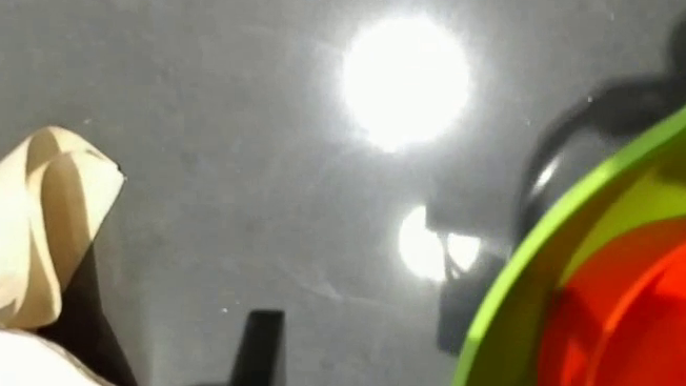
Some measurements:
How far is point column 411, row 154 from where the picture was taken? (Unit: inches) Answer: 9.9 inches.
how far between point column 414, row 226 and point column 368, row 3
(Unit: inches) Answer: 2.8 inches.
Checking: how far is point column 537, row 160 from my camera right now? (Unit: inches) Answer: 9.4 inches.
